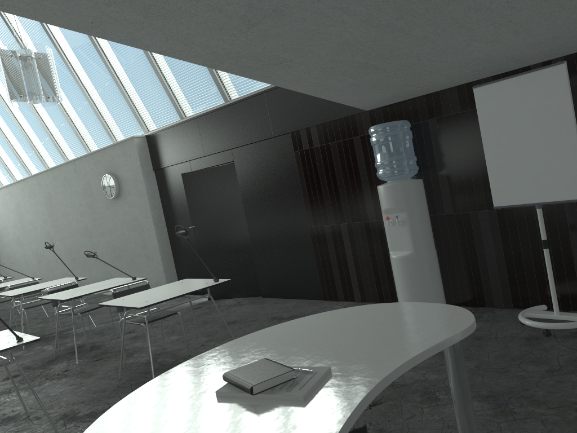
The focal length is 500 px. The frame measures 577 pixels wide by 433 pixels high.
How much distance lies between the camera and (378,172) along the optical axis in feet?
14.8

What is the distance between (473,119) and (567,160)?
3.26 feet

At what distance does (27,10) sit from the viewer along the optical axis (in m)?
2.65

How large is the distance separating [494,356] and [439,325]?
6.01 feet

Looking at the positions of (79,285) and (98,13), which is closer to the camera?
(98,13)

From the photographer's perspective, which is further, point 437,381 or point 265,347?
point 437,381

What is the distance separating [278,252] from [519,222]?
2938 mm

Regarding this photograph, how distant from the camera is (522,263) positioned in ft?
13.8

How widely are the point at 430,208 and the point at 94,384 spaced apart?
3.34 meters

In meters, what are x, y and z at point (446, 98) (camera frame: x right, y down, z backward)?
(1.40, -1.04, -4.42)

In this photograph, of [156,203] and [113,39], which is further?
[156,203]

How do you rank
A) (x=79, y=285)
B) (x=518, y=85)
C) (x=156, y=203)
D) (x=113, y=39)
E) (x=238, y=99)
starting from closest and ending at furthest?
(x=113, y=39) → (x=518, y=85) → (x=238, y=99) → (x=156, y=203) → (x=79, y=285)

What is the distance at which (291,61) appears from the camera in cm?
357

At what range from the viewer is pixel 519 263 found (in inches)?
166

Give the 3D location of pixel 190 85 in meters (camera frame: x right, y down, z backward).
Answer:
(-1.31, -1.75, -6.66)

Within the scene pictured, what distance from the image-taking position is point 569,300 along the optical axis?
4.02 meters

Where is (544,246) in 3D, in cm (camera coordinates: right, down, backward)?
(188, 22, -369)

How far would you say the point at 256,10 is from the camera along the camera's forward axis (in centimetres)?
280

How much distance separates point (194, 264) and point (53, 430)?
165 inches

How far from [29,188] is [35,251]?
1441 mm

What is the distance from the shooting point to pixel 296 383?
1.49 metres

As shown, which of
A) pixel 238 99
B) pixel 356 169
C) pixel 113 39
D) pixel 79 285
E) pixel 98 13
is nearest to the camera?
pixel 98 13

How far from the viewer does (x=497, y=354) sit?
3421 mm
